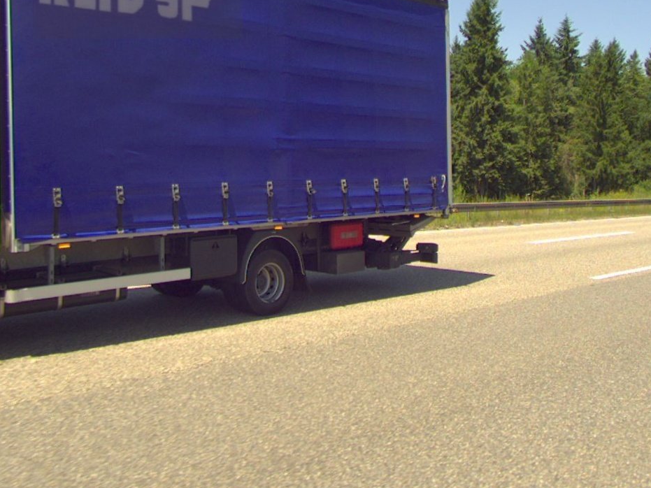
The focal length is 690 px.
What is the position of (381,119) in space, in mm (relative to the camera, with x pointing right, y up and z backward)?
(701, 1514, -8762)

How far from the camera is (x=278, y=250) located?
7.91 metres

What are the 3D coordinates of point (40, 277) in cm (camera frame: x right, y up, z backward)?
(-245, -28, -583)

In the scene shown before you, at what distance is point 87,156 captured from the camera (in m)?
5.88

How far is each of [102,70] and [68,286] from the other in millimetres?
1873

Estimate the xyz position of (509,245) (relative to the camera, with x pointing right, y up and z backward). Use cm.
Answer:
(426, -1, -1678)

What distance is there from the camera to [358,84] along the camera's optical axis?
331 inches

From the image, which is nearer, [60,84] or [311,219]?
[60,84]

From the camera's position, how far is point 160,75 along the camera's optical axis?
6.37 metres

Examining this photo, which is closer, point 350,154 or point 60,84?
point 60,84

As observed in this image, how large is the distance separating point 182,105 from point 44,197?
62.7 inches

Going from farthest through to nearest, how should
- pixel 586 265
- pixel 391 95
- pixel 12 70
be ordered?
pixel 586 265
pixel 391 95
pixel 12 70

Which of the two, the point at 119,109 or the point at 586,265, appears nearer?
the point at 119,109

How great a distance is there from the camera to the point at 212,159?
6900 millimetres

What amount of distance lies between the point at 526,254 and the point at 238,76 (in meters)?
9.23

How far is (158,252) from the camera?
24.5 ft

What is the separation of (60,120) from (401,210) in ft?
15.5

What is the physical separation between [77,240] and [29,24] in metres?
1.85

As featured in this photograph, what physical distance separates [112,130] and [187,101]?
2.87 feet

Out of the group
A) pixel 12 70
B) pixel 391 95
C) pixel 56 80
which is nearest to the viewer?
pixel 12 70

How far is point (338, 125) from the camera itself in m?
8.20

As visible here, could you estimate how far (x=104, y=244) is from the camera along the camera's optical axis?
6.19 metres

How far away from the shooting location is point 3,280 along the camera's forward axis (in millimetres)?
5641
